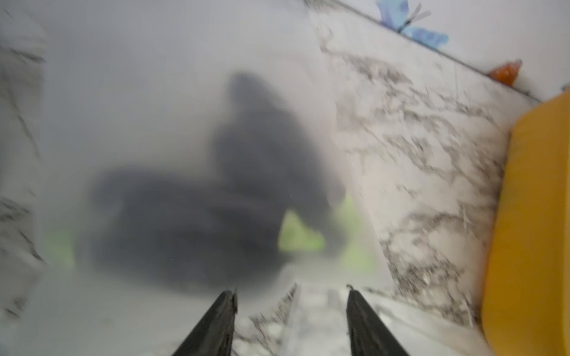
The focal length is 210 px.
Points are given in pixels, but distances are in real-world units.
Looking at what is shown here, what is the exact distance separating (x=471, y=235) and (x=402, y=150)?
0.121 metres

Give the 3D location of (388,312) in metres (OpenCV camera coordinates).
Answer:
(0.098, 0.119, 0.191)

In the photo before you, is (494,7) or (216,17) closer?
(216,17)

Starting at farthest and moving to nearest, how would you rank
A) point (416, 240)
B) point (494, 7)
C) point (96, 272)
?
point (494, 7), point (416, 240), point (96, 272)

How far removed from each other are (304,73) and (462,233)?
0.823ft

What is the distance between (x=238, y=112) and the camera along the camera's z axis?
20.6 centimetres

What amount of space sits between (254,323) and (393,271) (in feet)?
0.460

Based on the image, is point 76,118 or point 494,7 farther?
point 494,7

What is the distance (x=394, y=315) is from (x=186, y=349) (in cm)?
20.0

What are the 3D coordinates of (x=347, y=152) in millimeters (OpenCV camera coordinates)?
(69, -26, 225)

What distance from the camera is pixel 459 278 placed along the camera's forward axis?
0.219 m

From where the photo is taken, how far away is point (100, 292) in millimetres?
147

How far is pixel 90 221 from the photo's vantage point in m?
0.156

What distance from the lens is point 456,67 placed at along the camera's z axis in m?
0.311

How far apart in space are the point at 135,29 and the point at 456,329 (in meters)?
0.422

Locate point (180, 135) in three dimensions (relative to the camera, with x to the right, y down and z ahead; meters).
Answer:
(-0.094, -0.036, 0.188)

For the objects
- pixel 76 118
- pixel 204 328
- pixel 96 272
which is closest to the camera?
pixel 204 328

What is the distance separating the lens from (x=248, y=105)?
0.691 feet

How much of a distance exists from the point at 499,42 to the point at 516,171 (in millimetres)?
187

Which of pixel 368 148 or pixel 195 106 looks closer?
pixel 195 106

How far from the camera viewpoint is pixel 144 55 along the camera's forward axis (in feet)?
0.652

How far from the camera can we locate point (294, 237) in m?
0.188

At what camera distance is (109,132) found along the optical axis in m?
0.174
